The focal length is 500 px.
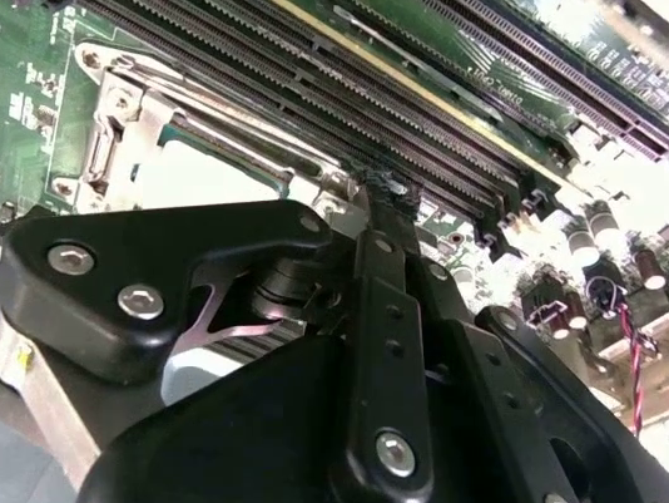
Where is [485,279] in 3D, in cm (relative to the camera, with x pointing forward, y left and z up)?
(18.3, -5.6, -1.0)

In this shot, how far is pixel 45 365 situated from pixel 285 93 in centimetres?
9.6

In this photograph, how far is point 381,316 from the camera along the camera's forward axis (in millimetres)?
88

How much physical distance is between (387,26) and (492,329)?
0.258 feet

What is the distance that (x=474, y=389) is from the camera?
8.2cm

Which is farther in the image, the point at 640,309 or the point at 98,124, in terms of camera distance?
the point at 640,309

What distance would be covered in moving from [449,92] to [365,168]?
0.135 ft

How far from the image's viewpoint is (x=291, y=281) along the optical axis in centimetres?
11.1

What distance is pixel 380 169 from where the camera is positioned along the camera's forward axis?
6.04 inches

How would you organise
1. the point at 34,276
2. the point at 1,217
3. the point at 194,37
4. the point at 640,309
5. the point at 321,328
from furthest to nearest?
the point at 1,217, the point at 640,309, the point at 194,37, the point at 321,328, the point at 34,276

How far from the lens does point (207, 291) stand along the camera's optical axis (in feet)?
0.334

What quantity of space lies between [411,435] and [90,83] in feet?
0.453

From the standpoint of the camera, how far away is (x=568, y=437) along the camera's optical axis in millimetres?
94

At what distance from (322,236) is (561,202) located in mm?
71

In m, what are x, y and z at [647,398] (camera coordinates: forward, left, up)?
(0.171, -0.109, -0.051)

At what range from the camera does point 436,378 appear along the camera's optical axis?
0.304ft

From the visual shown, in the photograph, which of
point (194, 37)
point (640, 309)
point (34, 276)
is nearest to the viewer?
point (34, 276)

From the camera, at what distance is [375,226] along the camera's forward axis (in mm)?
133

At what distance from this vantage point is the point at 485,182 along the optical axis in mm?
148

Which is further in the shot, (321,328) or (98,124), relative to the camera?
(98,124)

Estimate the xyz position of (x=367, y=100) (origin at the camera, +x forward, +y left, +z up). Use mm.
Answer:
(137, -9, 42)

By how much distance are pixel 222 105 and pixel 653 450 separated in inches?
7.00

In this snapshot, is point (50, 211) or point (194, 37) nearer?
point (194, 37)
